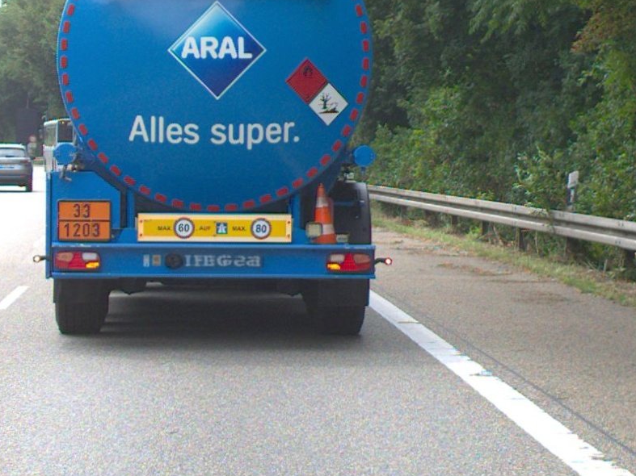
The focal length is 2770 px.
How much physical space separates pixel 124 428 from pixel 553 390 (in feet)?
12.0

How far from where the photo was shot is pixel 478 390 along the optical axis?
17.6 meters

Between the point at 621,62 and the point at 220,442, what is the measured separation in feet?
115

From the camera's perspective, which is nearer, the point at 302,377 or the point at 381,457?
the point at 381,457

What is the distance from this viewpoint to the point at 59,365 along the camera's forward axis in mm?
19273

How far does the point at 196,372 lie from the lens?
18.8 metres

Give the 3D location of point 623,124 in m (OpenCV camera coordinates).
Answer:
(4.96, -1.84, 45.08)

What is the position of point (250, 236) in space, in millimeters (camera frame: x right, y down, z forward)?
(-479, -6, 19832)

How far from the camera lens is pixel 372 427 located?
49.8 feet

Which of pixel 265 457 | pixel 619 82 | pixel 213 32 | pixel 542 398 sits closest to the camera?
pixel 265 457

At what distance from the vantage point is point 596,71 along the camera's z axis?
5141cm

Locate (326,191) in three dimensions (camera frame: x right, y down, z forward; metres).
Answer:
(0.07, -0.34, 20.27)

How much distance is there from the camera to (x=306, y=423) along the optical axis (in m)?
15.4

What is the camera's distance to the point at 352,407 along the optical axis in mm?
16207

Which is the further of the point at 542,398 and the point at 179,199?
the point at 179,199

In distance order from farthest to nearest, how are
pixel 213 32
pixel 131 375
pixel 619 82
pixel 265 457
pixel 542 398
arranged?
pixel 619 82 > pixel 213 32 > pixel 131 375 > pixel 542 398 > pixel 265 457

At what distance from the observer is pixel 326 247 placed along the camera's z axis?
783 inches

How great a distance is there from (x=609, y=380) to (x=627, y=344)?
380cm

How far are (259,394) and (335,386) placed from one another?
735mm

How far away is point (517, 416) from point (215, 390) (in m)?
2.27

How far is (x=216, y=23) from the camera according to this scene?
783 inches

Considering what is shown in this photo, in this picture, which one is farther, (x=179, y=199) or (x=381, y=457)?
(x=179, y=199)

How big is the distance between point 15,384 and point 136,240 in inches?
93.7
